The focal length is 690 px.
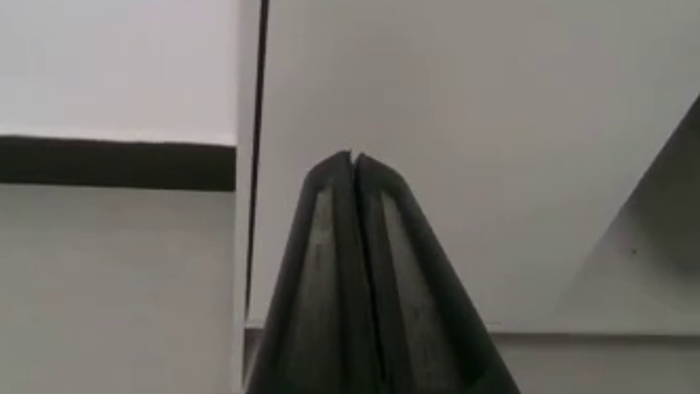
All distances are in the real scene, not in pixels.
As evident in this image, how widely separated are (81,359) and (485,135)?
422 millimetres

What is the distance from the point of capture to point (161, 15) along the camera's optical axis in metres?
0.57

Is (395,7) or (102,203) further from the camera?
(102,203)

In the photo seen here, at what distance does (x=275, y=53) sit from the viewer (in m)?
0.32

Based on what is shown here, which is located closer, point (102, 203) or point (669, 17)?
point (669, 17)

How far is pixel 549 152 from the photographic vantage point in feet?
1.28

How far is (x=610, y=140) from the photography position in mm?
388

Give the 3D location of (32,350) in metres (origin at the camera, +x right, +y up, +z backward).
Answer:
(-0.285, -0.138, -0.589)

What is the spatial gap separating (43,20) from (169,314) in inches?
11.26

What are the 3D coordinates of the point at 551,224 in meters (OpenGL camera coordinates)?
(0.126, -0.017, -0.439)

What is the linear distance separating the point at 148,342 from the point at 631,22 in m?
0.47

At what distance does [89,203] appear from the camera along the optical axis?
68.0 centimetres

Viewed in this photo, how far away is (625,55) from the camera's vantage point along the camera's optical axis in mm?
344

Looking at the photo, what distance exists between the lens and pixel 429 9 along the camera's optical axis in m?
0.31

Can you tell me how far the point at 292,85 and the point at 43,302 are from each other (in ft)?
1.35

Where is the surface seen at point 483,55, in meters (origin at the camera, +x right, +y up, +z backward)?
(0.064, 0.068, -0.334)

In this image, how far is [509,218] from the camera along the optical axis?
429 millimetres

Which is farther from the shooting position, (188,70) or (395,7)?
(188,70)

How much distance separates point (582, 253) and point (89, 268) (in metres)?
0.45

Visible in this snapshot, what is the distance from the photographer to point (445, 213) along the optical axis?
420 mm

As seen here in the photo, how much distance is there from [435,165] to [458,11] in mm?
99
